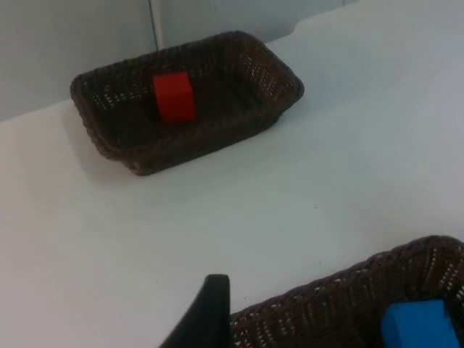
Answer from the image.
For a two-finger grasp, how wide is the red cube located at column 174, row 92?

50 millimeters

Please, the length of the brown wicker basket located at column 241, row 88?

294 millimeters

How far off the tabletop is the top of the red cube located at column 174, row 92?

73 millimeters

